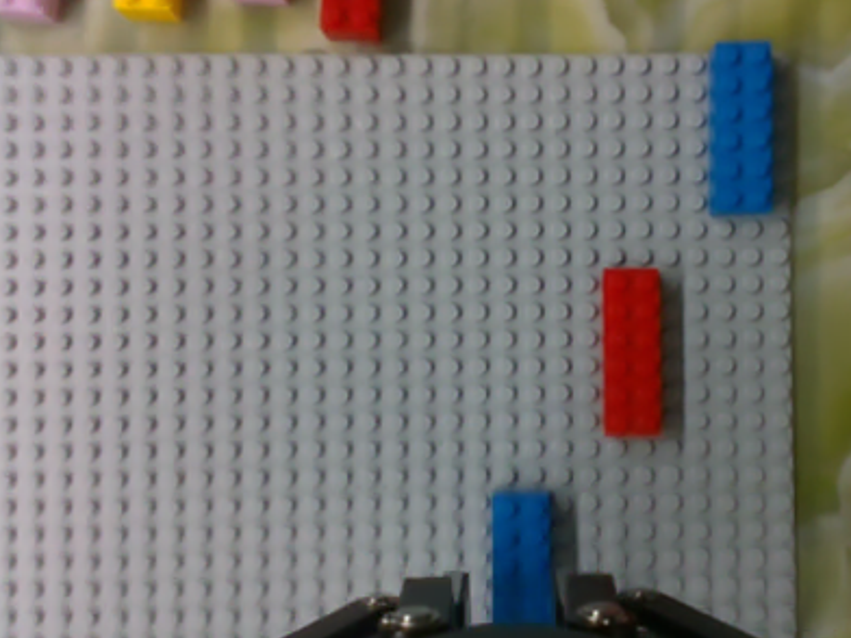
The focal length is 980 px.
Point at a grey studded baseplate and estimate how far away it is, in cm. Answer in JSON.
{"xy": [213, 274], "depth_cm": 28.3}
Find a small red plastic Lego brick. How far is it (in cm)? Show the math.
Pixel: (630, 283)
Edges: (631, 270), (631, 435)
Size in the image = 435 - 270 = 165 px
Actual size ≈ 4.6 cm
Distance from the camera = focal length × actual size / size in the image = 980 × 4.6 / 165 = 27.3 cm
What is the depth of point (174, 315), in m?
0.281
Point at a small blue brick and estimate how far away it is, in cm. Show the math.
Pixel: (741, 59)
Edges: (742, 42), (742, 213)
Size in the image = 213 - 42 = 171 px
Actual size ≈ 4.8 cm
Distance from the camera = focal length × actual size / size in the image = 980 × 4.8 / 171 = 27.5 cm
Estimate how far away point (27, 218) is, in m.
0.284
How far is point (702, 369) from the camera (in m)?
0.282
